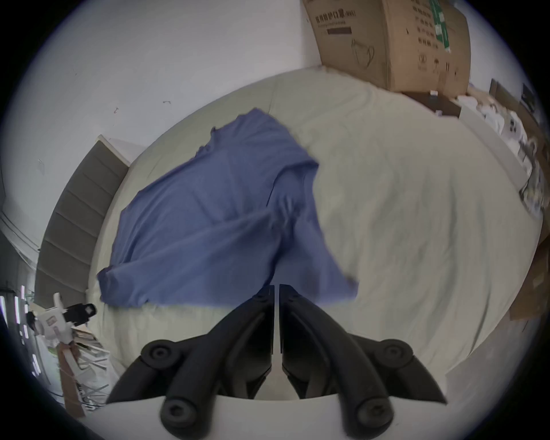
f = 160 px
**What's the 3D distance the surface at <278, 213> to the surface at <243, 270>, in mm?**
Approximately 88 mm

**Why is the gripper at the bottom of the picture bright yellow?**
The gripper is actually black, not yellow.

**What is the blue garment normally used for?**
Wearing on the upper body.

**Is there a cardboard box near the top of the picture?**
Yes, there is.

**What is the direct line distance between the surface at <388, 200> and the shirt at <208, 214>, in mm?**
Approximately 276 mm

